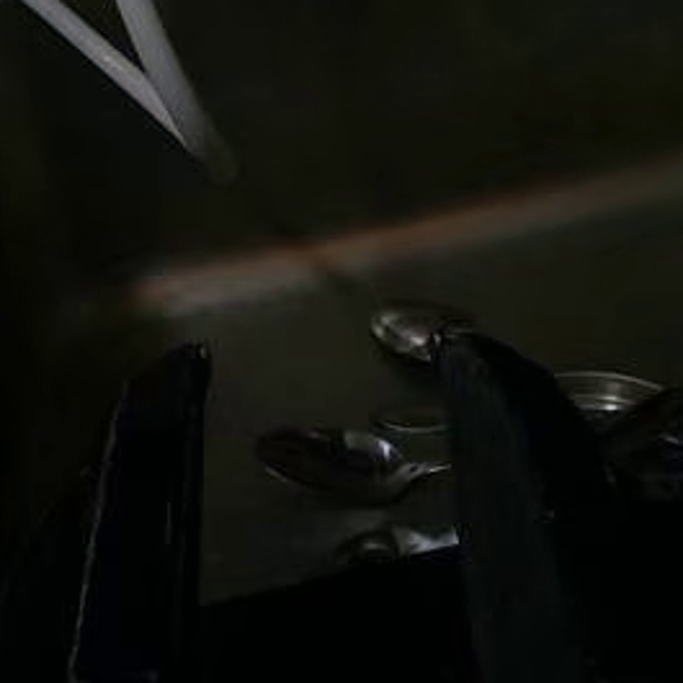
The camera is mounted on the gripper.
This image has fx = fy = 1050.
The estimate for the length of the spoon near x=344, y=465 is 7.1 centimeters.
Side to side, the width of the spoon near x=344, y=465 is about 3.3 centimeters.
